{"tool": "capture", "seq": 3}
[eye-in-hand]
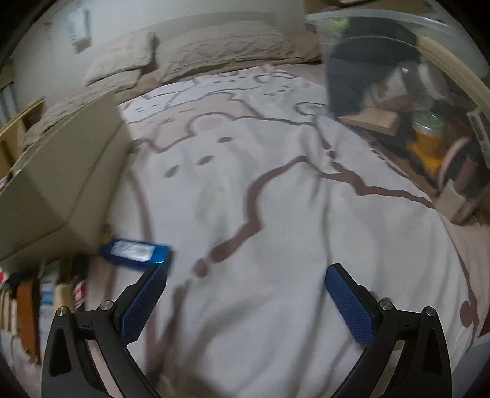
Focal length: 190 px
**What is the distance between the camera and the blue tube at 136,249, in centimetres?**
13.5 cm

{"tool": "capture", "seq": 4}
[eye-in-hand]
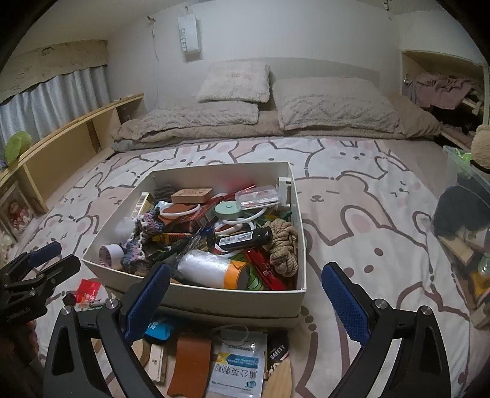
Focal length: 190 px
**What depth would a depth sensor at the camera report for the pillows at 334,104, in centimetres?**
72.8 cm

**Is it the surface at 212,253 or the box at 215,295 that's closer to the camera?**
the box at 215,295

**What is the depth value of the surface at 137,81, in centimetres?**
98.4 cm

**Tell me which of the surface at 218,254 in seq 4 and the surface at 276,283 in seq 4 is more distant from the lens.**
the surface at 218,254 in seq 4

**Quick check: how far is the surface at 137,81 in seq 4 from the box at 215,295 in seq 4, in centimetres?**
153.8 cm

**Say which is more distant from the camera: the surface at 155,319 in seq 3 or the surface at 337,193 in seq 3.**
the surface at 337,193 in seq 3

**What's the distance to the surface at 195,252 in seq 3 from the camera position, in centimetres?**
13.4 cm

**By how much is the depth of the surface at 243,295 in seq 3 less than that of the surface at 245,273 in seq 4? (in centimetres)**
10.5 cm

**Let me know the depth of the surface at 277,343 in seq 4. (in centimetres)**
19.6 cm

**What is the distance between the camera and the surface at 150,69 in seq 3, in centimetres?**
67.4 cm

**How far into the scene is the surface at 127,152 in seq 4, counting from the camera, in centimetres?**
83.5 cm

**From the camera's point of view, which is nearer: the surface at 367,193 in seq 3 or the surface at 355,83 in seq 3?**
the surface at 367,193 in seq 3

